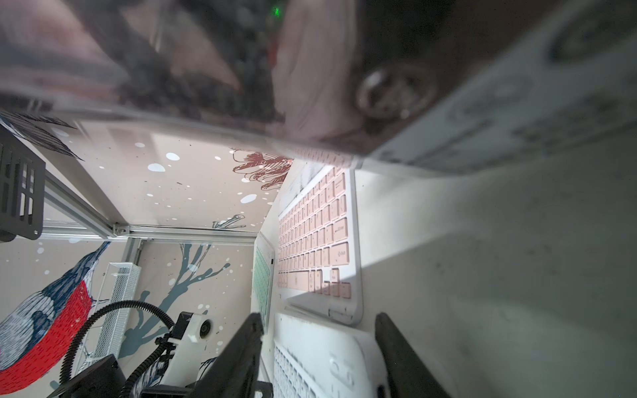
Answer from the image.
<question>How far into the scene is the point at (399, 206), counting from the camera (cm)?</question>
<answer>roughly 12.3 centimeters</answer>
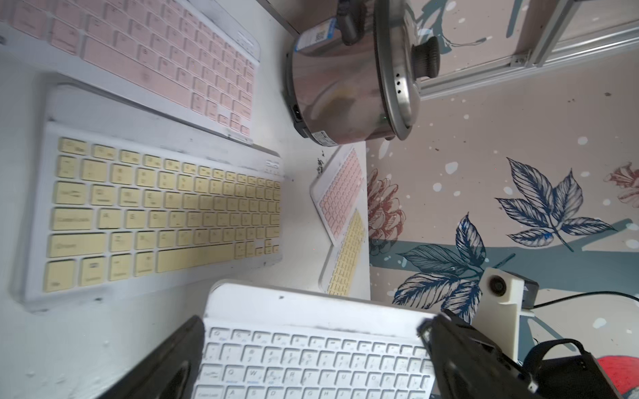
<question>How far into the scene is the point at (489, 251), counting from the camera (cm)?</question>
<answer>roughly 59.2 centimeters</answer>
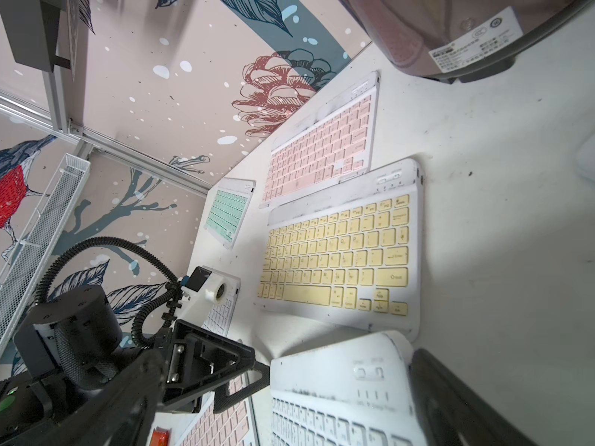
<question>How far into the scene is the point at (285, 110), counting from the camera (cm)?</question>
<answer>roughly 55.3 centimeters</answer>
